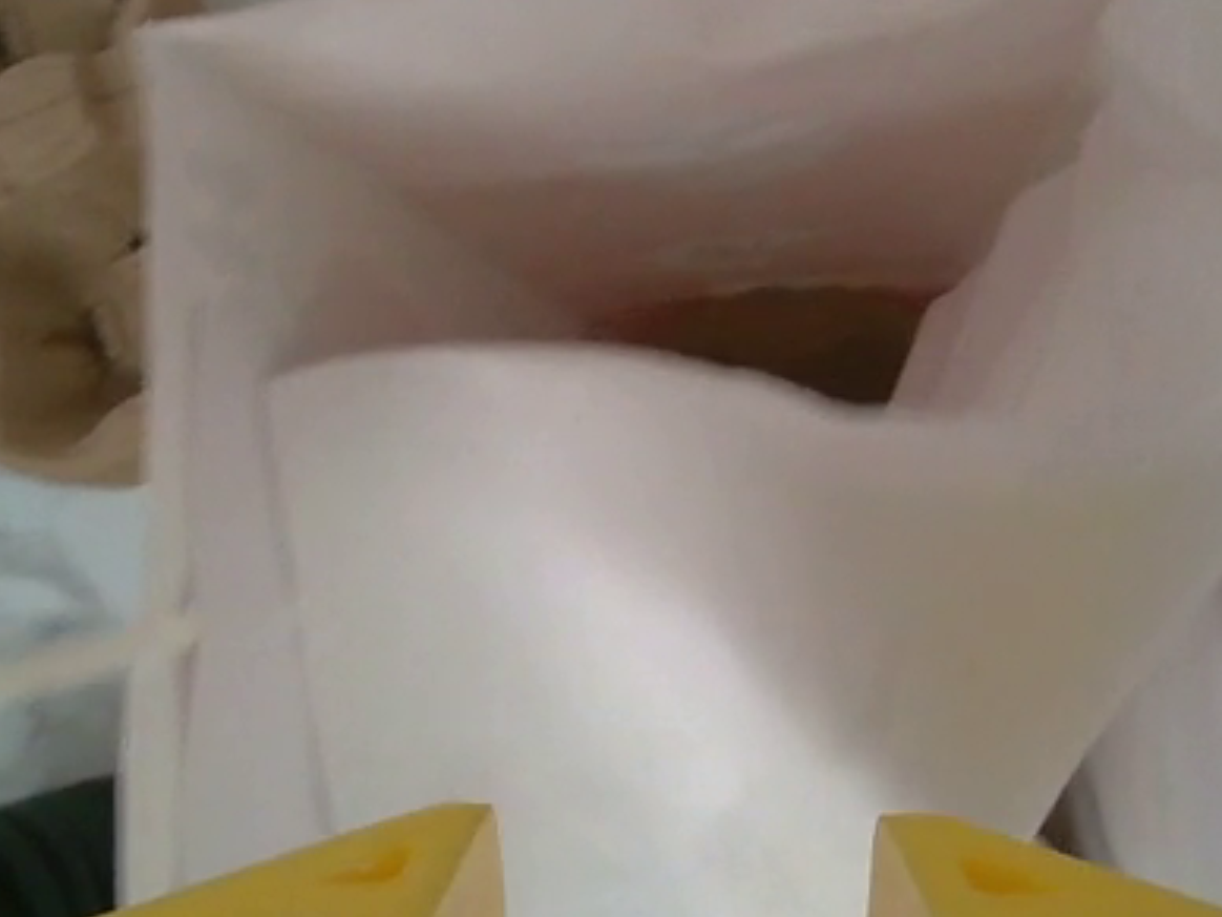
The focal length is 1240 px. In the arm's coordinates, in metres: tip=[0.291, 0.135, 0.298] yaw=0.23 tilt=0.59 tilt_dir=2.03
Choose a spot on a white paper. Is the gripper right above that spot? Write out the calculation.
White paper: at (713, 571)
Where the gripper would land: (758, 765)
Offset right in the image ≈ -0.005 m
Offset up in the image ≈ 0.022 m
Image right, in the arm's axes = (cos(yaw), sin(yaw)) = (cos(0.23), sin(0.23)) = (0.974, 0.228)
Image up, in the arm's axes = (-sin(yaw), cos(yaw)) = (-0.228, 0.974)
Move = offset right × image right + offset up × image up = -0.005 × (0.974, 0.228) + 0.022 × (-0.228, 0.974) = (-0.010, 0.020) m
Goal = tip + move = (0.291, 0.135) + (-0.010, 0.020) = (0.281, 0.155) m
Length of the move = √((-0.010)² + 0.020²) = 0.022 m
Lined up (within 0.02 m)? 0.022 ≥ 0.02, so no
